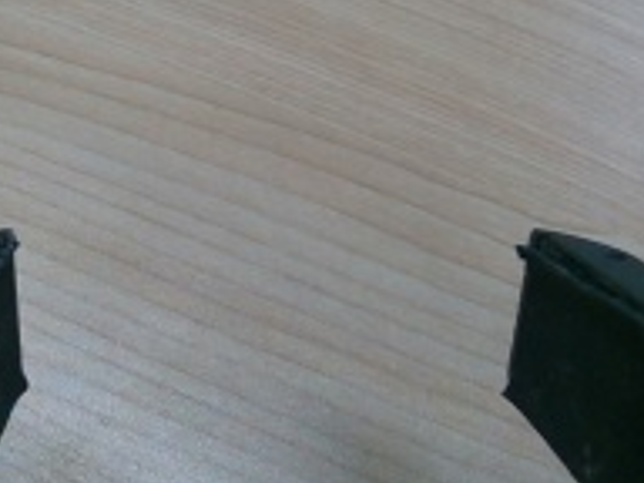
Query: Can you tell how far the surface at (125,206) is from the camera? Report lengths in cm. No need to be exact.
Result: 15 centimetres
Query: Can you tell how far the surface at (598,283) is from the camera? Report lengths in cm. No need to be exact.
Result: 9 centimetres
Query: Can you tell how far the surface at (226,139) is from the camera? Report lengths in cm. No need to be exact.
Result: 16 centimetres
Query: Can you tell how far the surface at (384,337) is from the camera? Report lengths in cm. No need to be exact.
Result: 15 centimetres
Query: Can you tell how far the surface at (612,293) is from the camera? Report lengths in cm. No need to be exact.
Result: 9 centimetres
